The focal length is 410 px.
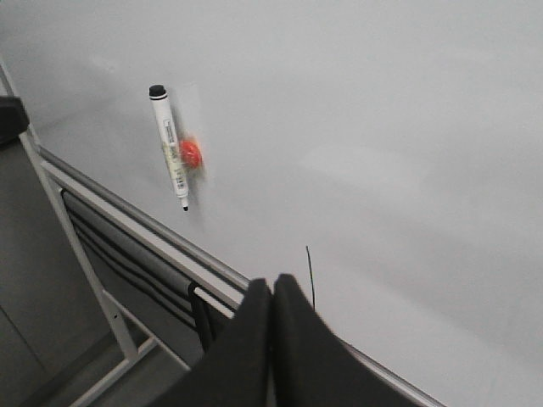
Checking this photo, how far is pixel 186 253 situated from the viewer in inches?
22.72

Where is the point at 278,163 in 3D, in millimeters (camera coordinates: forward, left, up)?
(331, -3, 25)

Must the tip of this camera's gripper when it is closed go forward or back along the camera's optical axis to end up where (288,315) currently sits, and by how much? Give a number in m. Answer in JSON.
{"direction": "back", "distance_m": 0.028}

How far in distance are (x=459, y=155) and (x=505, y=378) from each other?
17.1cm

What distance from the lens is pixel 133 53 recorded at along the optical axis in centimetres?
38.9

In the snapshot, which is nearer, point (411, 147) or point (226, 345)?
point (226, 345)

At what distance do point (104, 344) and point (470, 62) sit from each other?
133.3 cm

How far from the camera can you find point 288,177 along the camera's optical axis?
0.331 m

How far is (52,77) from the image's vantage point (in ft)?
1.782

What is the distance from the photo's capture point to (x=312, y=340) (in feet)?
0.262

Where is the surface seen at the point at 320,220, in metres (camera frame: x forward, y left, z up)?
(0.333, -0.036, -0.020)

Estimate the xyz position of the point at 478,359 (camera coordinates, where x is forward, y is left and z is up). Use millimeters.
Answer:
(297, -145, -117)

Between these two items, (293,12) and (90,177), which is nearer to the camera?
(293,12)

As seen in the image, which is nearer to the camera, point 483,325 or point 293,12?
point 293,12

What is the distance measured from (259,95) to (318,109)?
0.053 meters

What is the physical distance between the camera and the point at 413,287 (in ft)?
0.994

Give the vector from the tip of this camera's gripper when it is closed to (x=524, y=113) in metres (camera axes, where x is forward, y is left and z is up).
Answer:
(0.081, -0.118, 0.070)

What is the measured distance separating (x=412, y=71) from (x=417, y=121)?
0.028 meters

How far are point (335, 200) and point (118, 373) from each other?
47.11 inches

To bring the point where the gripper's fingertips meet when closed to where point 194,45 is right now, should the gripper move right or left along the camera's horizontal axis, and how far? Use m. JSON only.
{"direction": "left", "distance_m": 0.063}

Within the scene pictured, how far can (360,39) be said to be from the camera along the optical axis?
0.234 m

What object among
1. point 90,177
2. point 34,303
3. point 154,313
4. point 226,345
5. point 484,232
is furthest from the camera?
point 34,303

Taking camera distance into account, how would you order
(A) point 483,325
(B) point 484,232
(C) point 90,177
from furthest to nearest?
(C) point 90,177, (A) point 483,325, (B) point 484,232

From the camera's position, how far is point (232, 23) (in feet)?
0.949

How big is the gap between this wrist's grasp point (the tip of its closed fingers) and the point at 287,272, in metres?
0.293

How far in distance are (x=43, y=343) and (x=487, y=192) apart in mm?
1206

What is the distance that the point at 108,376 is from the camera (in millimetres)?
1236
